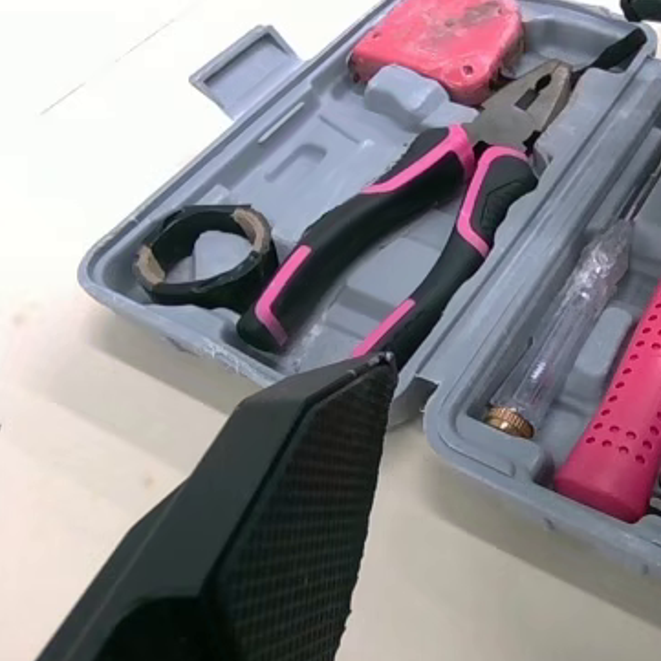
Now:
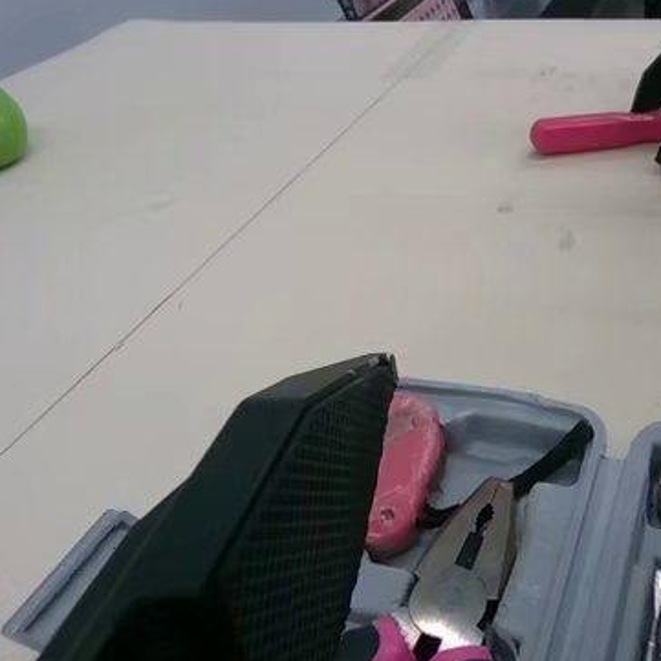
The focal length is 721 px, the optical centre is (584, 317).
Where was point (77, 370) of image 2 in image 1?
out of view
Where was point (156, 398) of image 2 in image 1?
out of view
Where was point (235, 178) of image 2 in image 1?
out of view
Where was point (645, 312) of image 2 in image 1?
out of view
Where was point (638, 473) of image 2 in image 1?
out of view
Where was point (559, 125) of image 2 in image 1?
out of view
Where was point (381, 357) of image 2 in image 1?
on the gripper
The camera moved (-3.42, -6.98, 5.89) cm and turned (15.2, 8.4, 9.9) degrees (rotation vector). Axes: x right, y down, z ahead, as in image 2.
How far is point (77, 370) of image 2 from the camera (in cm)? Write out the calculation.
In image 1: out of view, so can't triangulate
Estimated depth ≈ 31.3 cm
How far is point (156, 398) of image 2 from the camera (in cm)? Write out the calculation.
In image 1: out of view, so can't triangulate
Estimated depth ≈ 29.6 cm
